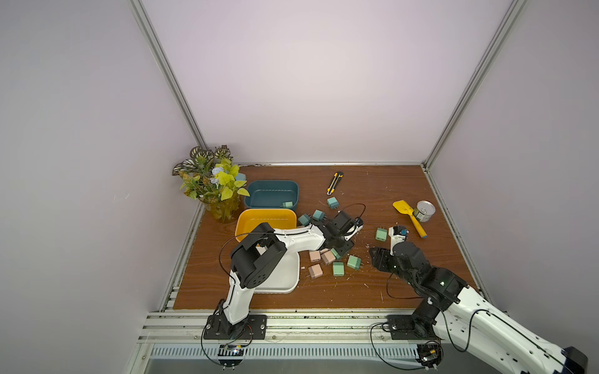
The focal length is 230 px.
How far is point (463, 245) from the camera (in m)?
0.980
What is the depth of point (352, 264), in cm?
86.0
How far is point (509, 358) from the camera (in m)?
0.495
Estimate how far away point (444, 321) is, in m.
0.616
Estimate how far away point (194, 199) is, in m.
0.831
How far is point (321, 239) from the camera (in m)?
0.646
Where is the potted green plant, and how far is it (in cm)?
(210, 178), 87.0 cm
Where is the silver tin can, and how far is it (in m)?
(424, 209), 0.975 m
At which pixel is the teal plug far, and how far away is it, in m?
(333, 202), 1.044 m
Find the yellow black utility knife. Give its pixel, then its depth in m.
(338, 175), 1.159 m
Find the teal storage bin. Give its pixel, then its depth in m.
(260, 194), 1.100 m
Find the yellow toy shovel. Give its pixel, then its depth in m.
(400, 206), 1.048 m
